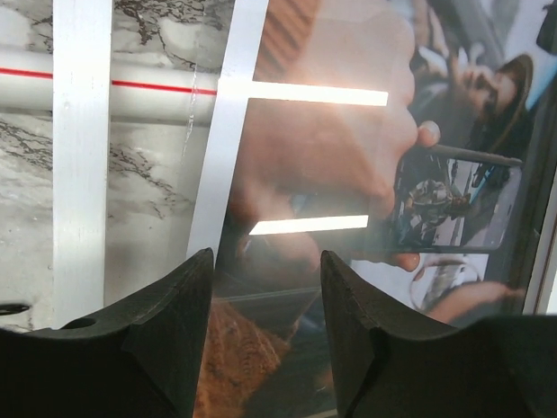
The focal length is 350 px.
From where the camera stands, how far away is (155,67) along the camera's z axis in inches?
6.83

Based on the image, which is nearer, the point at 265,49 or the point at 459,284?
the point at 265,49

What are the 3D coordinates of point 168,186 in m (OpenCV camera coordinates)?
(-0.062, -0.013, 0.199)

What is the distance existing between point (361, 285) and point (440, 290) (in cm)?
17.2

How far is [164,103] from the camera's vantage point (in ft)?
0.570

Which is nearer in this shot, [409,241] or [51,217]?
[51,217]

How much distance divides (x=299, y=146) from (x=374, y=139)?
48mm

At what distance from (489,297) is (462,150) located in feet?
0.384

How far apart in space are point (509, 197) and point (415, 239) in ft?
0.275

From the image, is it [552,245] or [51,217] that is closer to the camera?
[51,217]

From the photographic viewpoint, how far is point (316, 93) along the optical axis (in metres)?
0.189

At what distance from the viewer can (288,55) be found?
7.09 inches

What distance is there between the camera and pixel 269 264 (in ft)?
0.654

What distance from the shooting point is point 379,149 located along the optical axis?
20.8 centimetres

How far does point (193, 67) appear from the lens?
199mm

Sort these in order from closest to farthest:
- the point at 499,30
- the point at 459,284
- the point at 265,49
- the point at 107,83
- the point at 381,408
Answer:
the point at 381,408, the point at 107,83, the point at 265,49, the point at 499,30, the point at 459,284

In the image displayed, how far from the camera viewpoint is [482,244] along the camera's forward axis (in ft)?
0.817

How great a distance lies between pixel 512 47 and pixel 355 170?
13.7 centimetres

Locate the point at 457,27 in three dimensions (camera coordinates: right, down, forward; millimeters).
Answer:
(108, -110, 211)

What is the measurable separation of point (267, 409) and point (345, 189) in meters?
0.144

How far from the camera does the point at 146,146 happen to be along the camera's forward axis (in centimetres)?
19.4

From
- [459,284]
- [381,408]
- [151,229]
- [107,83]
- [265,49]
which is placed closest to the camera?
[381,408]

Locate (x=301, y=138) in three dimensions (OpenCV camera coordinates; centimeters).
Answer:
(1.3, -3.8, 19.1)
